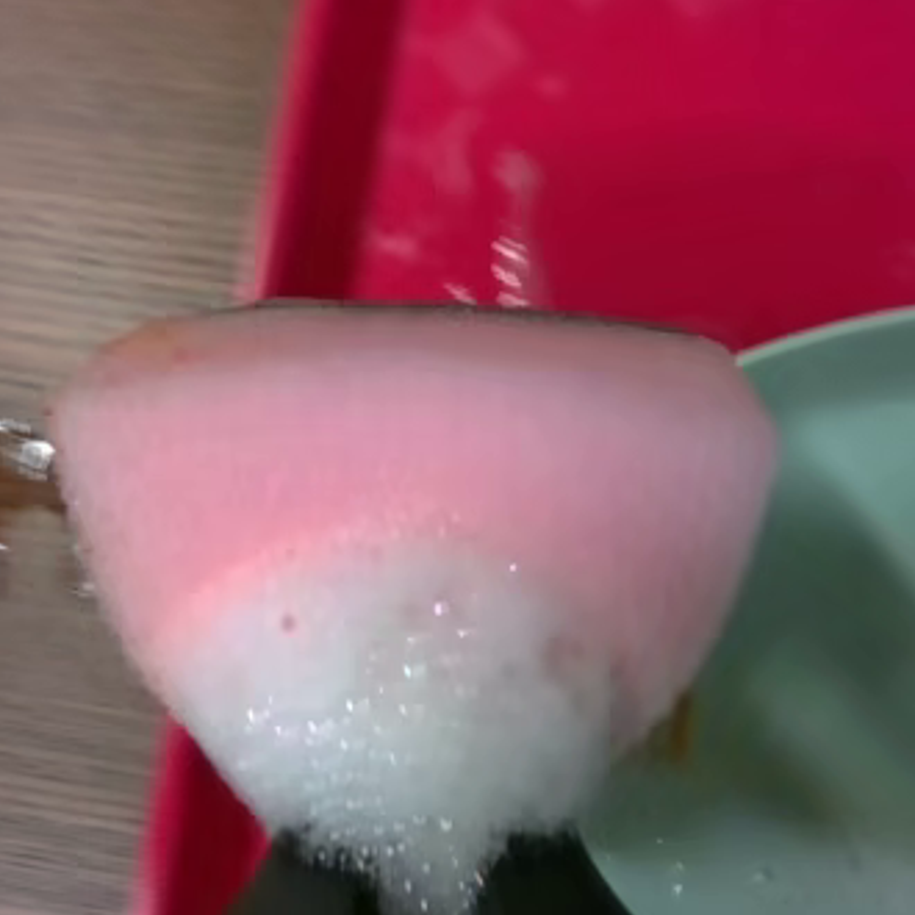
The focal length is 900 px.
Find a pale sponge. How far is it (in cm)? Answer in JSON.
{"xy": [417, 506], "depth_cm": 7.7}
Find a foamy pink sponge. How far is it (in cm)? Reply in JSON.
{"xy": [286, 436], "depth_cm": 7.9}
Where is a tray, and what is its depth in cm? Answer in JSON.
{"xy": [744, 134], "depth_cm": 14.8}
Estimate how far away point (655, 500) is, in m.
0.082
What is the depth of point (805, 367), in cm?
11.7
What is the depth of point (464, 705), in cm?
7.3
